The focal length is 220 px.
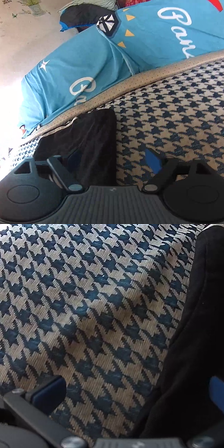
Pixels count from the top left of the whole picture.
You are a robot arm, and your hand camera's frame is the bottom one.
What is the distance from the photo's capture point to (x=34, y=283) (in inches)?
7.94

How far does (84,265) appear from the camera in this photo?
0.21m

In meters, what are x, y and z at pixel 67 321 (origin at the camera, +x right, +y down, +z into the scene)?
(-0.037, -0.012, 0.181)

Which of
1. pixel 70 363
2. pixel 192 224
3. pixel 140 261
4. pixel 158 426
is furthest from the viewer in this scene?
pixel 192 224

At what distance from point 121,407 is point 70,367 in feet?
0.16

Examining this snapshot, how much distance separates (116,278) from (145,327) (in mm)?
59

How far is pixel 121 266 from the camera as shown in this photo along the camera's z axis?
0.711 ft

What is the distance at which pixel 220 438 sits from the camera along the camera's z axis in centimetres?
6.1

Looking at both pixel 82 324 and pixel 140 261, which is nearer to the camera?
pixel 82 324

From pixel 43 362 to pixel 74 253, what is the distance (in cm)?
12.1

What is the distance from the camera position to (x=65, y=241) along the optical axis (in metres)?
0.23

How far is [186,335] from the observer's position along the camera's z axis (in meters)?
0.16

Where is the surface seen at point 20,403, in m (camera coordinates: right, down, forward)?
(-0.039, 0.028, 0.085)

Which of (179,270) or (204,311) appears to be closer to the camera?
(204,311)

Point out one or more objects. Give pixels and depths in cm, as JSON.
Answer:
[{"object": "houndstooth cushion", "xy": [50, 287], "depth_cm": 20.1}]

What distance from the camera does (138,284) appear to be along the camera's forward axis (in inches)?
7.84

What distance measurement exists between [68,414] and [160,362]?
3.26 inches

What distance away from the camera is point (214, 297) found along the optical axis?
6.37 inches
